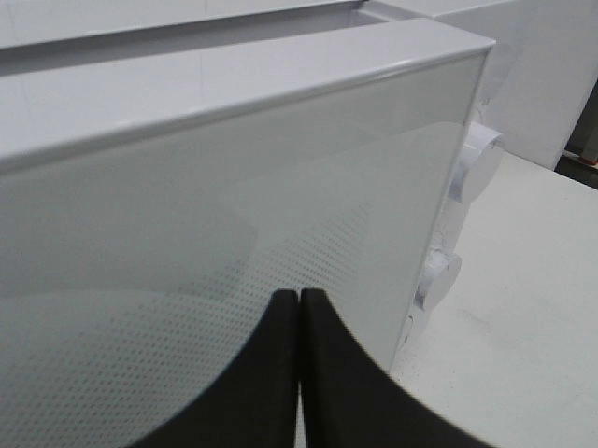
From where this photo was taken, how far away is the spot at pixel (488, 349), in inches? approx. 14.4 in
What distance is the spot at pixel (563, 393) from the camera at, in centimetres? approx. 33.8 cm
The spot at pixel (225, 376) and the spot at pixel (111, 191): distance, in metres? approx. 0.041 m
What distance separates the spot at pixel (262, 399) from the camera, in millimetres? approx. 71 mm
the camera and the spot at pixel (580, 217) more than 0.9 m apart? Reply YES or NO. NO
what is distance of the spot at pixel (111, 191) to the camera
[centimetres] approx. 8.9 cm
